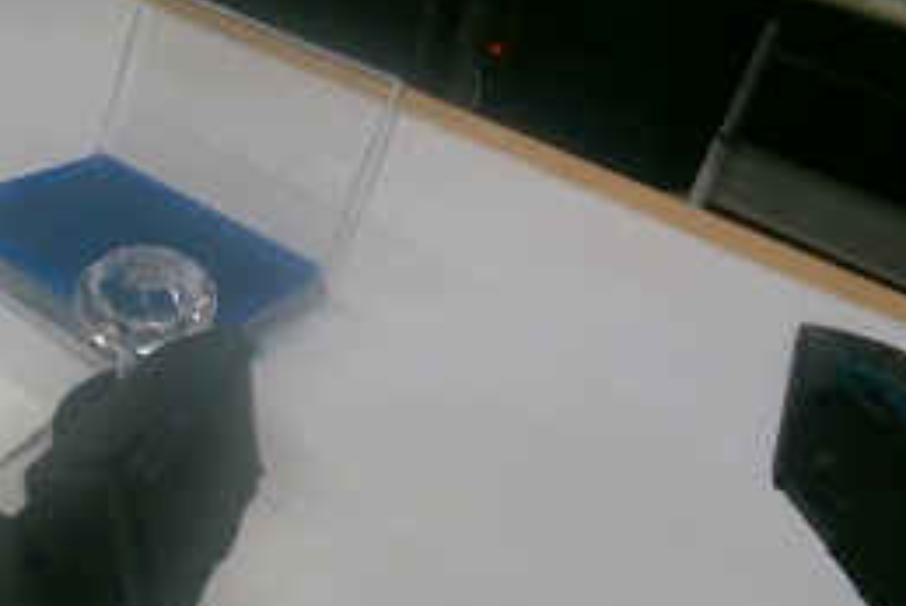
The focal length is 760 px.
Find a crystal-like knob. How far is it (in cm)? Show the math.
Pixel: (148, 299)
Edge pixels: (80, 325), (201, 270)
Span in the image = √((201 − 80)² + (325 − 270)²) = 133 px
True span ≈ 3.3 cm
Depth = focal length × true span / span in the image = 760 × 3.3 / 133 = 18.9 cm
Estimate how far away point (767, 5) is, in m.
1.093
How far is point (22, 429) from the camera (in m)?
0.236
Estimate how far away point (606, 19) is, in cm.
186.2
